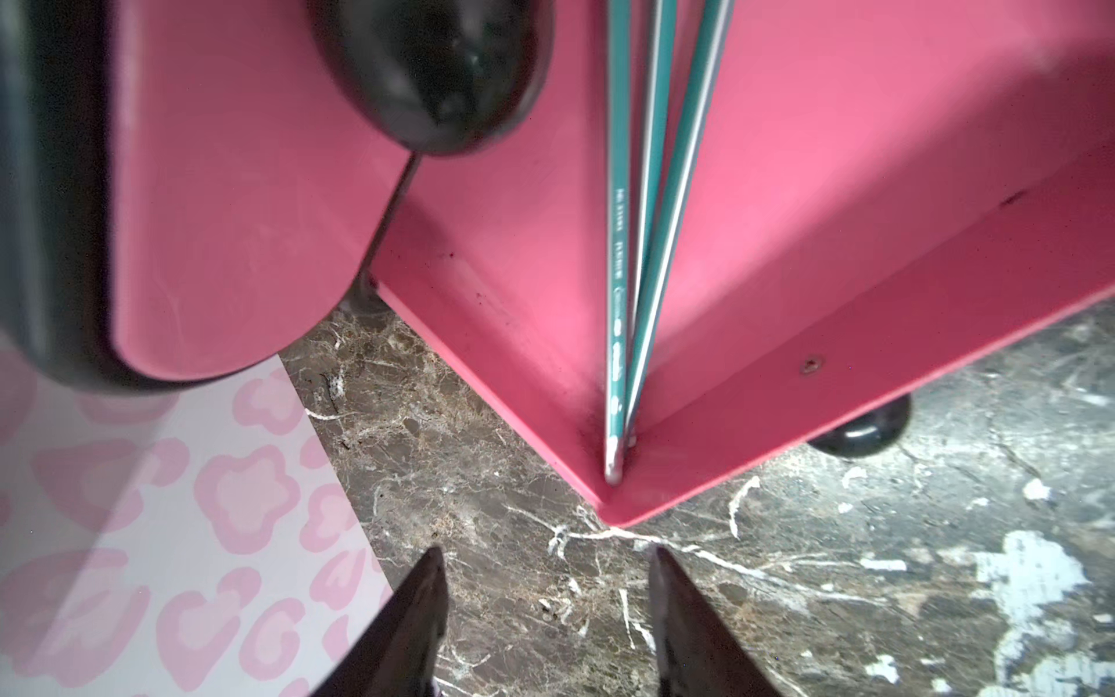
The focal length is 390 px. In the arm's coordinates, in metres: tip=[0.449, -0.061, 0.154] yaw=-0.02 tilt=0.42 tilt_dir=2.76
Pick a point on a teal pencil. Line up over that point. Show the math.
Teal pencil: pixel (610, 473)
Going straight down, the gripper lands at: (608, 439)
Gap right in the picture: about 0.001 m
Gap up in the picture: about -0.015 m
Picture right, in the arm's axes = (cos(yaw), sin(yaw)) = (cos(-0.02), sin(-0.02)) = (1.000, -0.020)
Picture up, in the arm's axes = (-sin(yaw), cos(yaw)) = (0.020, 1.000)
Move = gap right * picture right + gap up * picture up = 0.001 * (1.000, -0.020) + (-0.015) * (0.020, 1.000) = (0.001, -0.015) m
Goal = tip + move = (0.449, -0.061) + (0.001, -0.015) = (0.450, -0.076) m
Length of the move = sqrt(0.001^2 + (-0.015)^2) = 0.015 m
Lined up to begin with (within 0.02 m)? 0.015 < 0.02, so yes
